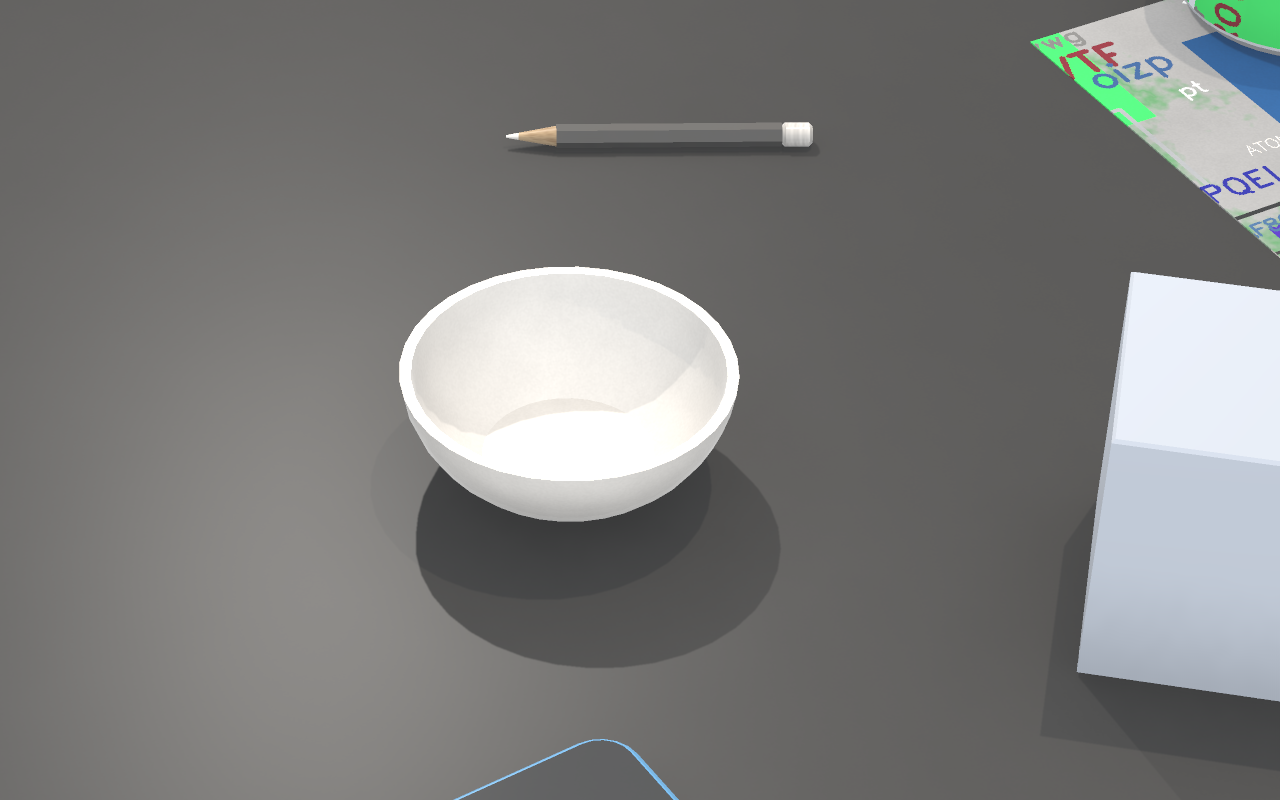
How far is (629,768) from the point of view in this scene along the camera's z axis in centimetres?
76.2

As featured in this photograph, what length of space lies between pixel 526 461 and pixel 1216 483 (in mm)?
189

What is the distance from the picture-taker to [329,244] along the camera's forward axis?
3.046 ft

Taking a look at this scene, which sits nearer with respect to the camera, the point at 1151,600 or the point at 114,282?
the point at 1151,600

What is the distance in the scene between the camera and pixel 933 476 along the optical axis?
2.813 feet

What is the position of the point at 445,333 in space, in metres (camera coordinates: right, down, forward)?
(-0.051, -0.017, 0.857)

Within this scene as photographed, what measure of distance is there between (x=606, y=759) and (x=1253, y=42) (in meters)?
0.37

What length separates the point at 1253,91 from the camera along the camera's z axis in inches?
39.31

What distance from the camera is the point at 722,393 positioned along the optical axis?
2.757 feet

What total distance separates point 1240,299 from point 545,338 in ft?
0.62

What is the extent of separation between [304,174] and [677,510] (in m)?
0.18

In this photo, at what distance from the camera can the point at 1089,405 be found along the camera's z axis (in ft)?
2.89

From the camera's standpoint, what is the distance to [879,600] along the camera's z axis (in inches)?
32.29

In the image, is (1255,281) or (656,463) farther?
(1255,281)

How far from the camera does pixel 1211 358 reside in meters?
0.78

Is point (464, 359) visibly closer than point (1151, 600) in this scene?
No

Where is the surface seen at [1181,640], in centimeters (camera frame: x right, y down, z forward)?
(13.0, 5.8, 78.8)
